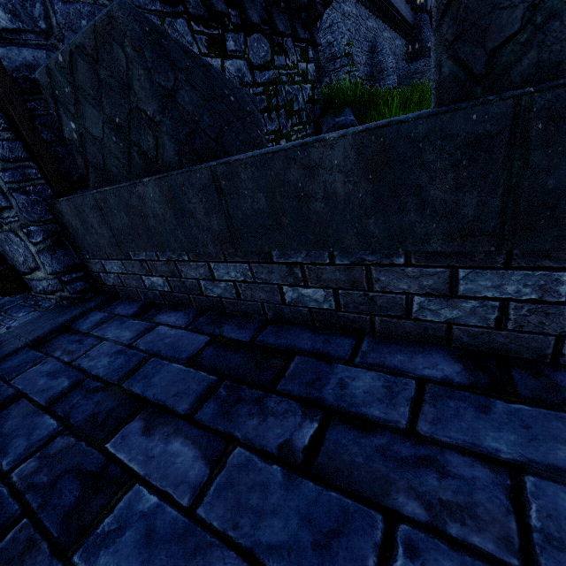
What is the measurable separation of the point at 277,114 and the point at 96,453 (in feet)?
22.6

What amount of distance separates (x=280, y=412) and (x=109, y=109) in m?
2.45

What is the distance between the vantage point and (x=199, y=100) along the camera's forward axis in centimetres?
218

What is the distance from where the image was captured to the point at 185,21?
167 inches

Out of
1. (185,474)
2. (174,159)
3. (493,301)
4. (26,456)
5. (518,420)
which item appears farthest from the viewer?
(174,159)

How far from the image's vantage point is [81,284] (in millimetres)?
3076

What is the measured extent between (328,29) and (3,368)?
1763 cm

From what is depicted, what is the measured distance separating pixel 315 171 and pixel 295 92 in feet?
23.3

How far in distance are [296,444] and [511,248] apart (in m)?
1.13

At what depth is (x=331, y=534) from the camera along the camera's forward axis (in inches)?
33.6

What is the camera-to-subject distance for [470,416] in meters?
1.07

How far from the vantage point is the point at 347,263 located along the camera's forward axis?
1470mm

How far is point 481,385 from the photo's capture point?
47.4 inches

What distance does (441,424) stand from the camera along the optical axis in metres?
1.07

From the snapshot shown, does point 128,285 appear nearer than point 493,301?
No

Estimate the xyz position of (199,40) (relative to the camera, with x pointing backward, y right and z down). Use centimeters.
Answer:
(-448, -132, -384)

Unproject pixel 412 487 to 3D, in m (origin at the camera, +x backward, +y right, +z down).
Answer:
(-0.93, 0.42, 0.67)

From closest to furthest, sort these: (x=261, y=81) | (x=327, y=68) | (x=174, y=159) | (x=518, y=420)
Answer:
(x=518, y=420) → (x=174, y=159) → (x=261, y=81) → (x=327, y=68)

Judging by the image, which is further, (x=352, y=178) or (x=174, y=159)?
(x=174, y=159)

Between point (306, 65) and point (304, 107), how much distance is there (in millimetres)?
1081

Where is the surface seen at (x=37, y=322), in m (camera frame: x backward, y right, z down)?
(-2.78, -2.41, 0.39)

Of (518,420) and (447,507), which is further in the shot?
(518,420)

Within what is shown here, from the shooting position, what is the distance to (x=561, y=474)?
87 centimetres
